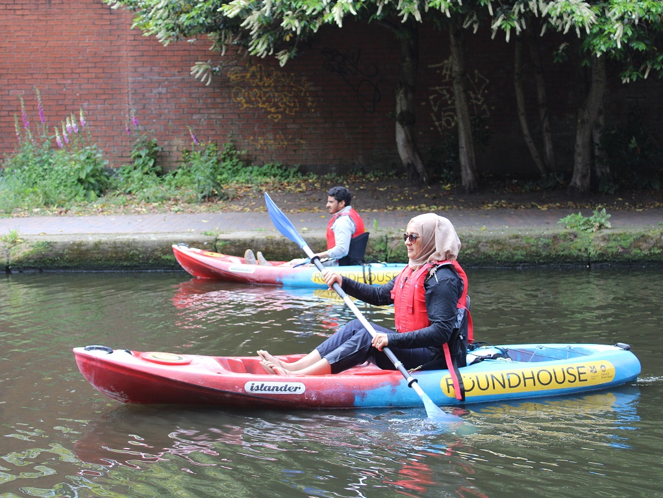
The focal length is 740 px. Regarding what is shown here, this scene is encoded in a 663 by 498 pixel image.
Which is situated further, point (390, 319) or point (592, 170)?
point (592, 170)

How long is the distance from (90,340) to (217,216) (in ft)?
16.3

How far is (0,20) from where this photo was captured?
44.7 ft

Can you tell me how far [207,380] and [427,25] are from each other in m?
10.5

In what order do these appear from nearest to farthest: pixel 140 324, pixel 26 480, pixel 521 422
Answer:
1. pixel 26 480
2. pixel 521 422
3. pixel 140 324

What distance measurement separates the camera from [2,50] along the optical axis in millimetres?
13704

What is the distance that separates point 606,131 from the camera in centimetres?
1328

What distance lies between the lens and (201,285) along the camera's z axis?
908 cm

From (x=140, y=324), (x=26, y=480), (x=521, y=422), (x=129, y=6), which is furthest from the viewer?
(x=129, y=6)

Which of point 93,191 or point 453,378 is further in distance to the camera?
point 93,191

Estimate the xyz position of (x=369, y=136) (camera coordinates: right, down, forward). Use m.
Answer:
(0.72, -2.17, 14.27)

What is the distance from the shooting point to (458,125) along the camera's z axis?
12965 millimetres

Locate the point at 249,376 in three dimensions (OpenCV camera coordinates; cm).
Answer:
(-55, 85, 492)

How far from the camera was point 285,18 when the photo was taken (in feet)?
31.3

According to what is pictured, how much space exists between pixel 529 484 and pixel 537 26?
1109 centimetres

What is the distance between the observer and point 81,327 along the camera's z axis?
710 centimetres

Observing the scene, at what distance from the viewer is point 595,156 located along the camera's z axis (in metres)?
12.6

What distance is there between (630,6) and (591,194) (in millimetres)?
4006

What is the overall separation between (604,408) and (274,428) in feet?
7.39

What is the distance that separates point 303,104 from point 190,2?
3423 mm

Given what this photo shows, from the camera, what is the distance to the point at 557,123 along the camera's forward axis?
551 inches

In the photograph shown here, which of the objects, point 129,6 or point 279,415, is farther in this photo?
point 129,6

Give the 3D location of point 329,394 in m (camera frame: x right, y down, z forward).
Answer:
(-0.01, 0.97, 4.96)
